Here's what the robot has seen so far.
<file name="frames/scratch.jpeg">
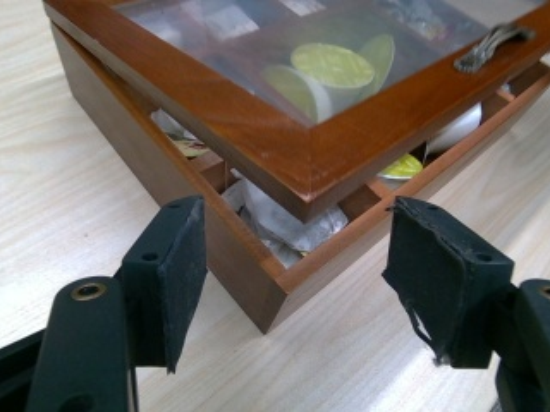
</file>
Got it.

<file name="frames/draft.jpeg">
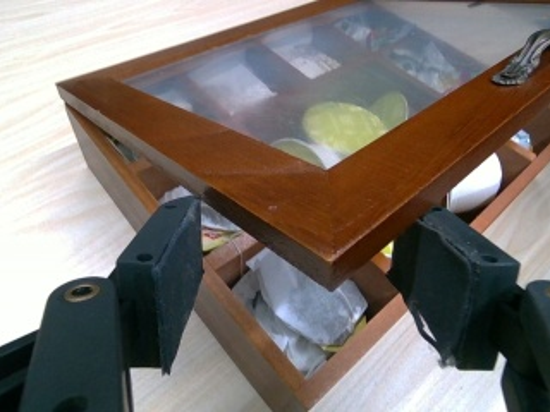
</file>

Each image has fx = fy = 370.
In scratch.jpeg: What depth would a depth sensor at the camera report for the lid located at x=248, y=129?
The distance from the camera to the lid located at x=248, y=129 comes out to 10.5 cm.
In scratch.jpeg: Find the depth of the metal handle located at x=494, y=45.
From where the picture was taken, the metal handle located at x=494, y=45 is about 16.9 cm away.
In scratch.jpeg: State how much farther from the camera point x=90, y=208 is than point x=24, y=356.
Measured from the camera, point x=90, y=208 sits behind point x=24, y=356 by 13.0 cm.
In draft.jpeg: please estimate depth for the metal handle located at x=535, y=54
Judging by eye, the metal handle located at x=535, y=54 is 13.3 cm from the camera.
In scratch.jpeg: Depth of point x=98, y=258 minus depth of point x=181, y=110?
From the viewpoint, point x=98, y=258 is farther than point x=181, y=110 by approximately 5.8 cm.
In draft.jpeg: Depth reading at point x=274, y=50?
The depth of point x=274, y=50 is 22.6 cm.
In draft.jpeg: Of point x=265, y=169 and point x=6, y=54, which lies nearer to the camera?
Of the two, point x=265, y=169 and point x=6, y=54, the one nearest the camera is point x=265, y=169.
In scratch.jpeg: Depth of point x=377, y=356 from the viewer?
In camera coordinates, point x=377, y=356 has a depth of 17.3 cm.
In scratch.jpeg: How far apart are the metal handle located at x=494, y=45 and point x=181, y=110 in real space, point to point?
As the crow flies, the metal handle located at x=494, y=45 to point x=181, y=110 is 14.5 cm.
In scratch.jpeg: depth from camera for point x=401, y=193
Point x=401, y=193 appears at a camera distance of 16.7 cm.
